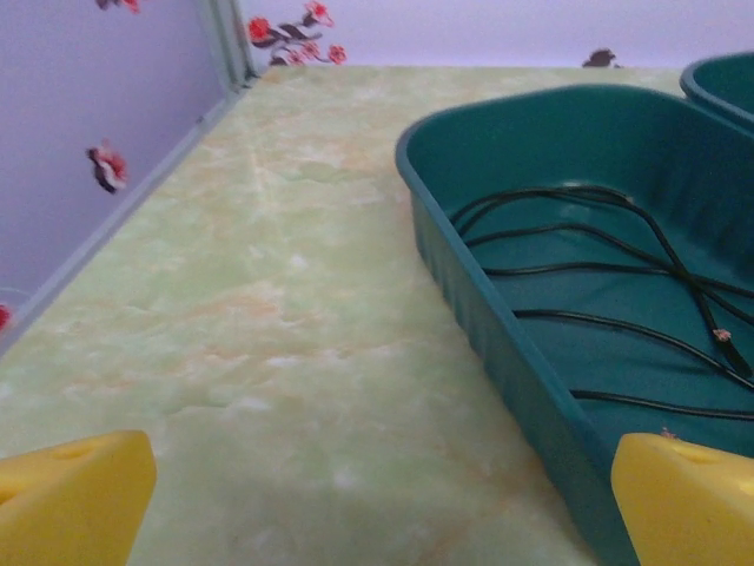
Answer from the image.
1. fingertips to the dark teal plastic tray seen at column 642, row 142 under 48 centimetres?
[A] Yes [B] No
[A]
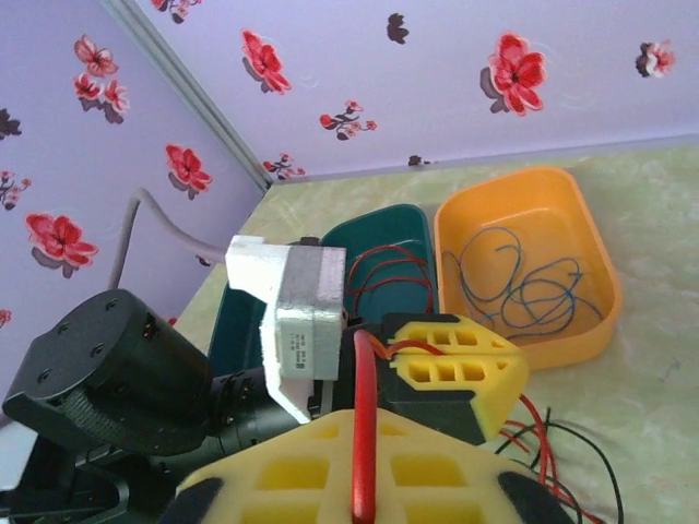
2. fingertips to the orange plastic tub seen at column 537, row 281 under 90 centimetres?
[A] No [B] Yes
[B]
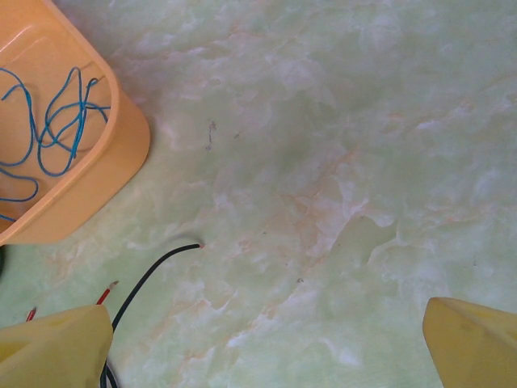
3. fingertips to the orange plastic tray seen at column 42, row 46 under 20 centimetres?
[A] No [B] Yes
[A]
